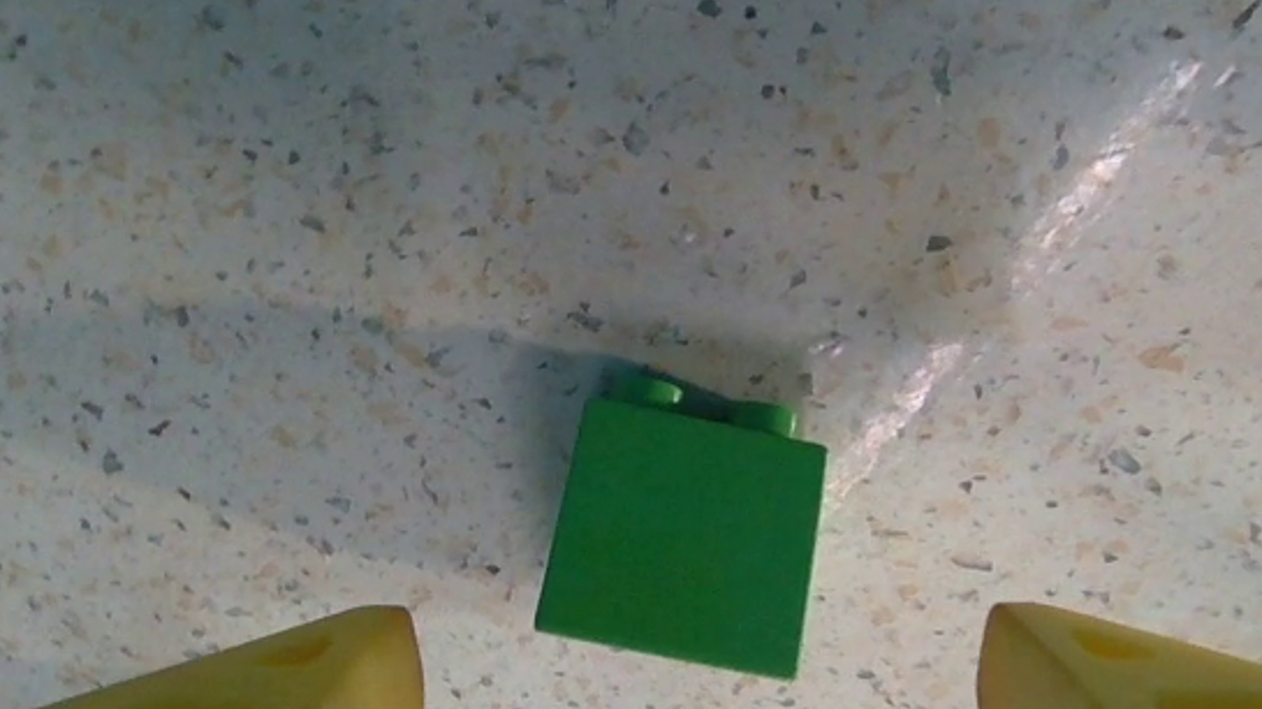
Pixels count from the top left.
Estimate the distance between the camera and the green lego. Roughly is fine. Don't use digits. eleven centimetres
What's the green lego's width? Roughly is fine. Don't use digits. three centimetres
